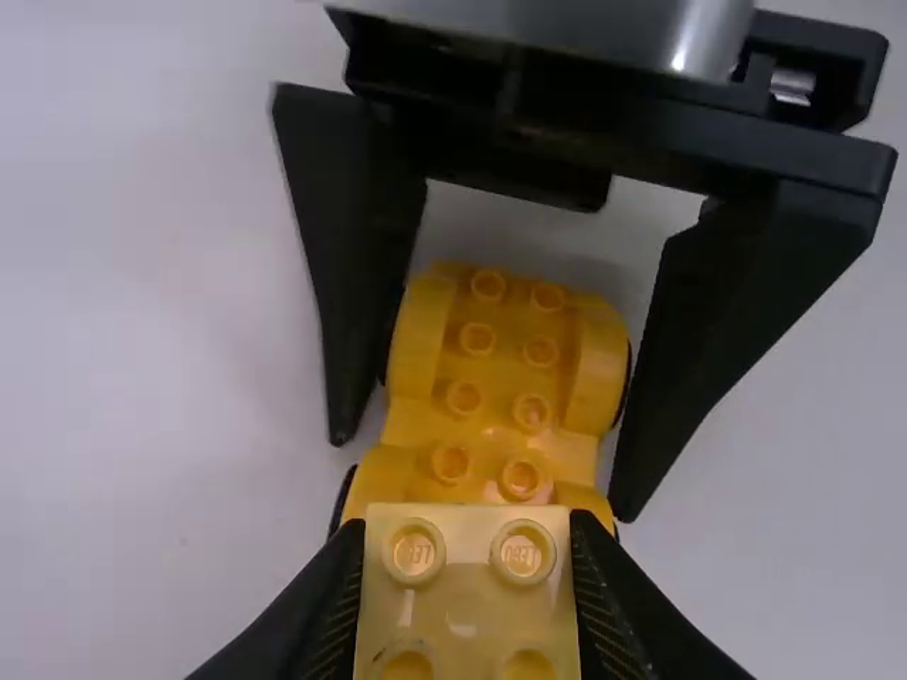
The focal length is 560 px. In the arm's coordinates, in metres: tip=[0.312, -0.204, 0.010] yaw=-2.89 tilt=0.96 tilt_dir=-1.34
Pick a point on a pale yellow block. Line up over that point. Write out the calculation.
Pale yellow block: at (468, 604)
Going straight down, the gripper lands at: (468, 546)
Offset right in the image ≈ -0.001 m
Offset up in the image ≈ -0.010 m
Image right, in the arm's axes = (cos(yaw), sin(yaw)) = (cos(-2.89), sin(-2.89)) = (-0.969, -0.249)
Image up, in the arm's axes = (-sin(yaw), cos(yaw)) = (0.249, -0.969)
Move = offset right · image right + offset up · image up = -0.001 · (-0.969, -0.249) + (-0.010) · (0.249, -0.969) = (-0.002, 0.010) m
Goal = tip + move = (0.312, -0.204) + (-0.002, 0.010) = (0.310, -0.194) m
Distance to move = √((-0.002)² + 0.010²) = 0.010 m
Lined up before moving (within 0.02 m)? 0.010 < 0.02, so yes
